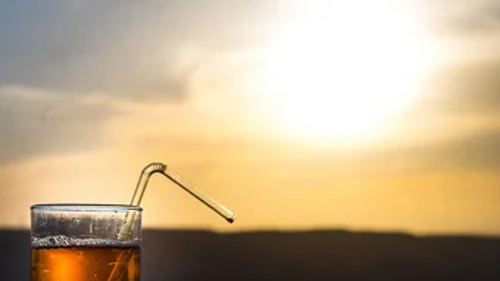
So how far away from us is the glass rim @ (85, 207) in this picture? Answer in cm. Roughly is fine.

95 cm

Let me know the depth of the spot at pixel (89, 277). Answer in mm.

945 mm

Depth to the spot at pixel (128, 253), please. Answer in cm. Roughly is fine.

96 cm

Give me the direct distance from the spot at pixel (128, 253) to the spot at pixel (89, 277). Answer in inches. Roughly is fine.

1 in

